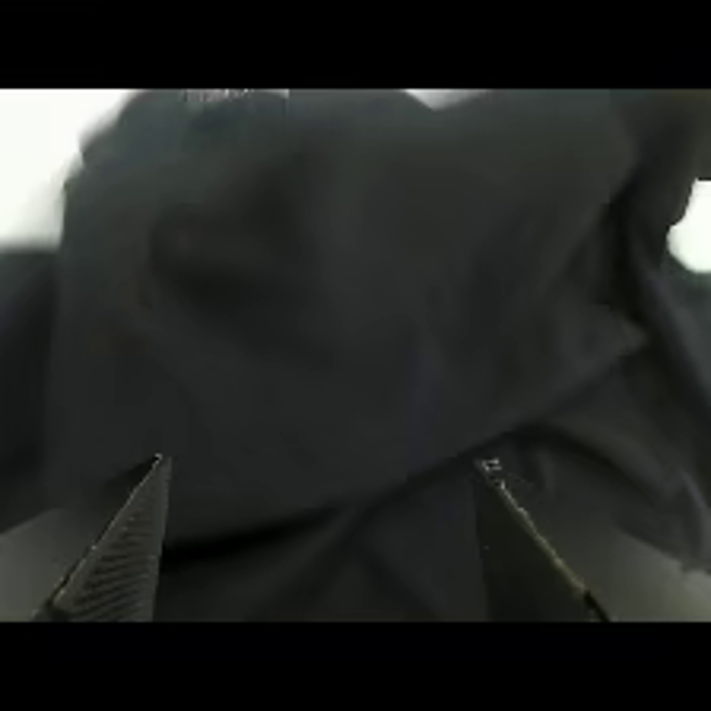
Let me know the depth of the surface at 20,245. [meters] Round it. It's roughly 0.26 meters from the lens.
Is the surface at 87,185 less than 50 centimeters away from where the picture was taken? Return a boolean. True
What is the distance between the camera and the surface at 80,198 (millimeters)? 273 millimeters, roughly.
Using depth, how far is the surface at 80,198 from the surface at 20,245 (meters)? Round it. Roughly 0.03 meters in a straight line.
